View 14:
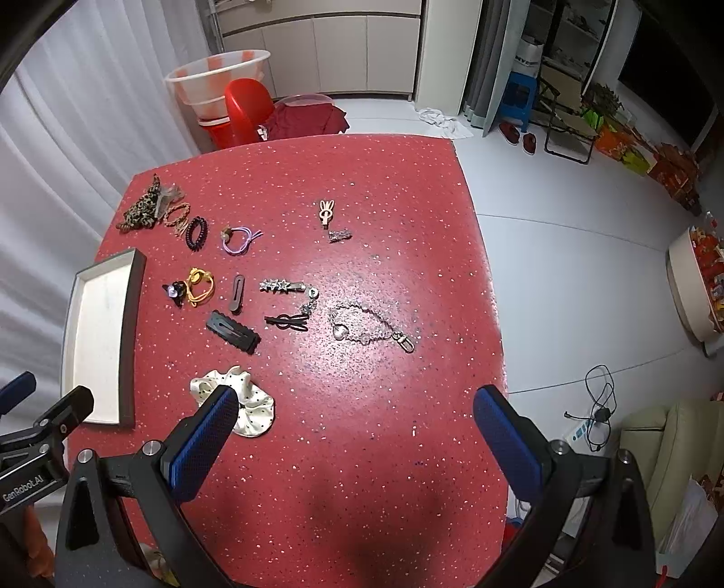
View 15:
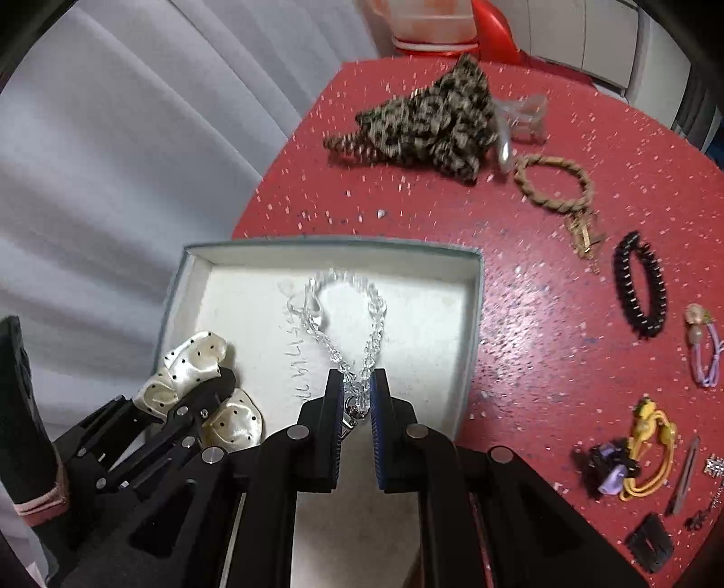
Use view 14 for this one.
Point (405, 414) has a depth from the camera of 29.9 centimeters.
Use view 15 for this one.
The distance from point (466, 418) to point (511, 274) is 8.1 centimeters.
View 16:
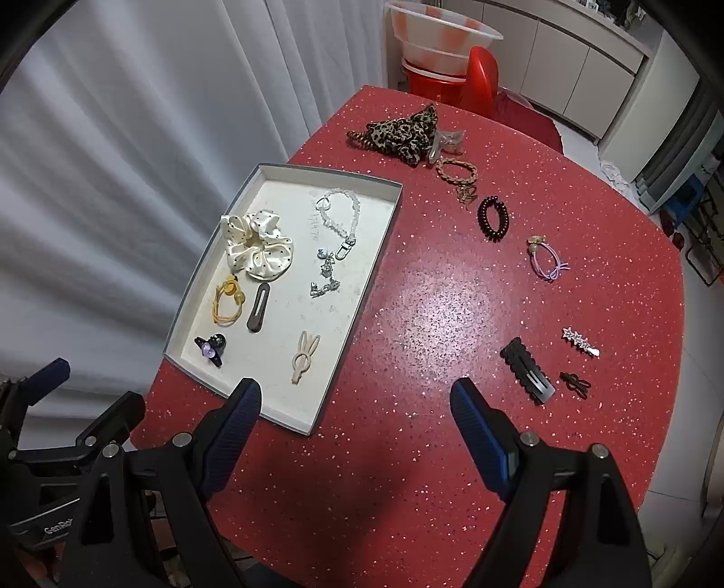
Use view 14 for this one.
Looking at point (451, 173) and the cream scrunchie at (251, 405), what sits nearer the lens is the cream scrunchie at (251, 405).
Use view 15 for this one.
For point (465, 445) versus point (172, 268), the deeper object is point (172, 268).
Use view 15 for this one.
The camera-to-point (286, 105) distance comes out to 41.0 centimeters.
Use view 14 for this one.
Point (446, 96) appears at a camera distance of 123.1 centimeters.
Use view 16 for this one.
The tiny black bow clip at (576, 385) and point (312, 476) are 31.8 centimeters apart.
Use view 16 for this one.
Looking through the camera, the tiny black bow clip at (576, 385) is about 24.1 centimeters away.
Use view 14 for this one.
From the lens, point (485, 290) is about 35.1 centimeters away.
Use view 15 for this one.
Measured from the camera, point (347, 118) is 21.9 centimeters away.
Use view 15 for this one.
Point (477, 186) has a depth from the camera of 15.6 centimeters.
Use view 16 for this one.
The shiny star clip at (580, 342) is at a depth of 24.9 centimeters.
